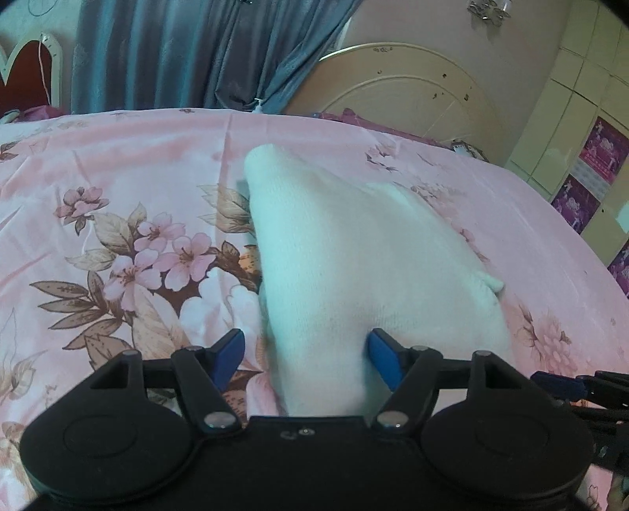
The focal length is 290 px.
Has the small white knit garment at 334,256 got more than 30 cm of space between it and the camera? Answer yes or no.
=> no
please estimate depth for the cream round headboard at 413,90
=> The cream round headboard at 413,90 sits about 146.4 cm away.
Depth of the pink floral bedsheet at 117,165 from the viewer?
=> Approximately 23.4 cm.
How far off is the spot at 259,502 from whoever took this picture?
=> I'd estimate 3.8 cm.
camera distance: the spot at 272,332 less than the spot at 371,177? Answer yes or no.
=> yes
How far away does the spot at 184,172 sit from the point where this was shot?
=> About 25.5 cm.
